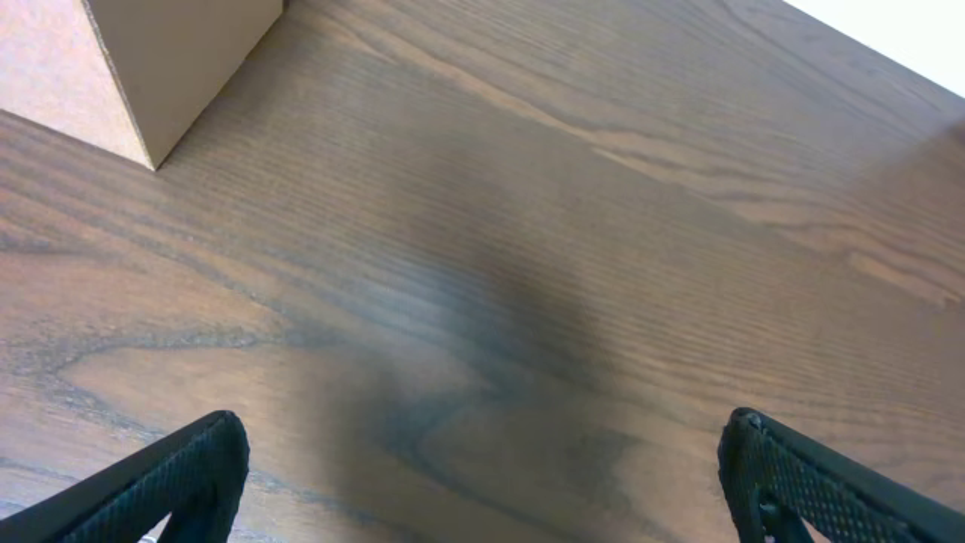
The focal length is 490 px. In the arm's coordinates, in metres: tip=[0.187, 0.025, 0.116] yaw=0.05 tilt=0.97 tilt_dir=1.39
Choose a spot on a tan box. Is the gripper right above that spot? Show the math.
Tan box: pixel (118, 65)
Where the gripper would land: (379, 495)
Offset right in the picture ≈ -0.120 m
Offset up in the picture ≈ 0.136 m
Picture right, in the arm's axes = (cos(yaw), sin(yaw)) = (cos(0.05), sin(0.05)) = (0.999, 0.050)
Picture up, in the arm's axes = (-sin(yaw), cos(yaw)) = (-0.050, 0.999)
Move = offset right · picture right + offset up · picture up = -0.120 · (0.999, 0.050) + 0.136 · (-0.050, 0.999) = (-0.127, 0.130) m
New position = tip + move = (0.187, 0.025) + (-0.127, 0.130) = (0.060, 0.155) m
Distance to move = √((-0.127)² + 0.130²) = 0.182 m
Lined up (within 0.02 m)? 0.182 ≥ 0.02, so no
